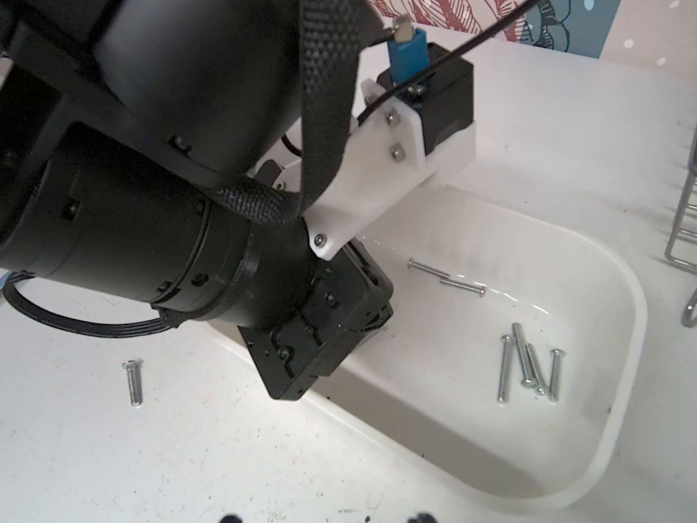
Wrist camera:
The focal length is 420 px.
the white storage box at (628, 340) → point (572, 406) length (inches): 2.4
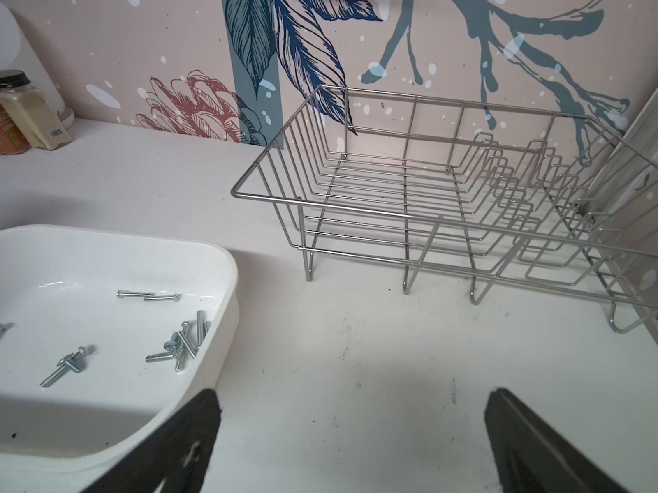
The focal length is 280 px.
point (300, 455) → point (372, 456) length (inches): 2.1
